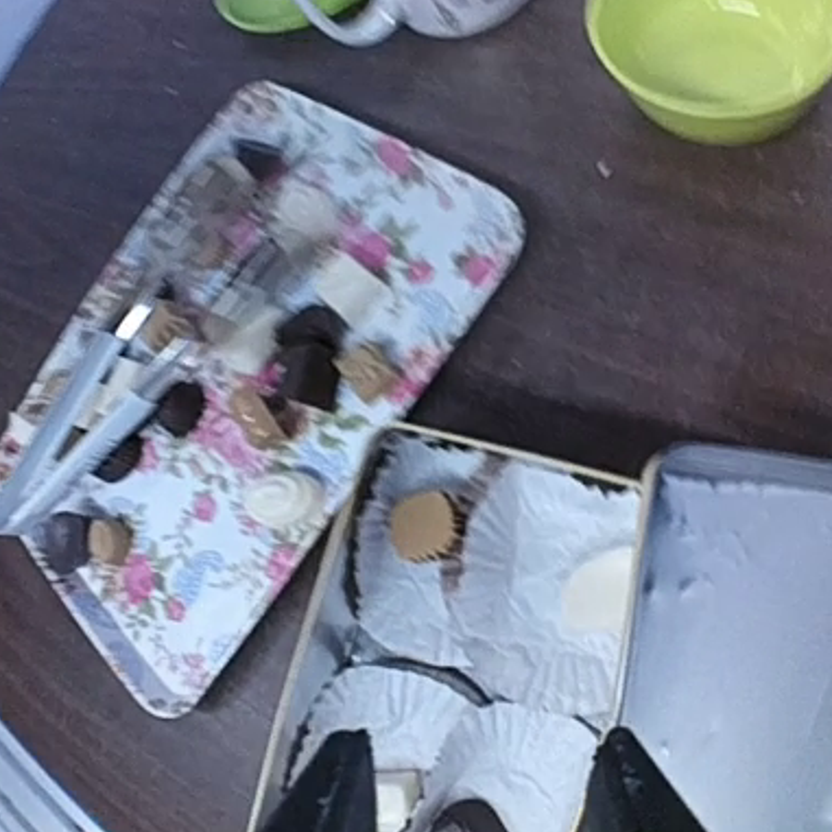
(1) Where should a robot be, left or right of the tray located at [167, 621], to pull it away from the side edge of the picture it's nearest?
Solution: Right.
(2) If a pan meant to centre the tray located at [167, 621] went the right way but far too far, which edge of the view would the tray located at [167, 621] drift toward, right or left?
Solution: Right.
